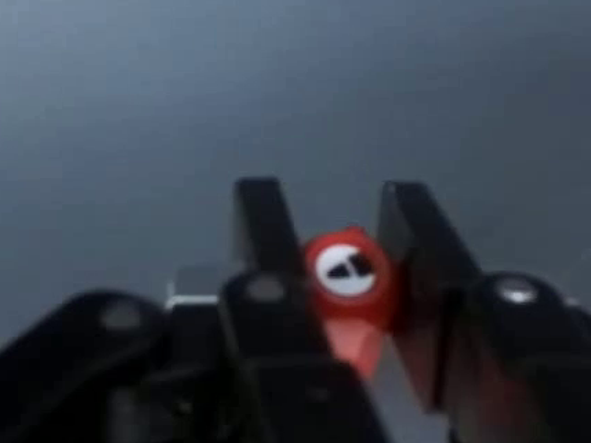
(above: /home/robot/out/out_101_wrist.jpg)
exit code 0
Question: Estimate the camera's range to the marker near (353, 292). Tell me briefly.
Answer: The depth is 15.6 centimeters.

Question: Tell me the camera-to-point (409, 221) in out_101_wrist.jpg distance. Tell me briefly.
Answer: 15.6 centimeters from the camera.

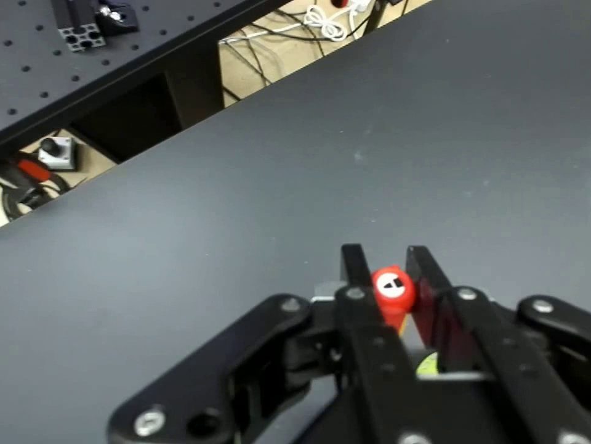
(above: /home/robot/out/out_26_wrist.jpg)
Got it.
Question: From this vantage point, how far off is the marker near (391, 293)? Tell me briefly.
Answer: Roughly 15.0 centimeters from the viewpoint.

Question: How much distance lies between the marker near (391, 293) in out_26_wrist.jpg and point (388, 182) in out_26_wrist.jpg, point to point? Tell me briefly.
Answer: It comes to 35.8 centimeters.

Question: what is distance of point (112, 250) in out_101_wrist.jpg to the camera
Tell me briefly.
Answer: Close to 35.0 centimeters.

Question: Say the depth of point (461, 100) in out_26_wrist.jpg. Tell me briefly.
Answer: The depth is 52.9 centimeters.

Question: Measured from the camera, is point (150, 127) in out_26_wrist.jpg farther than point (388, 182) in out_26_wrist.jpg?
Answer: yes

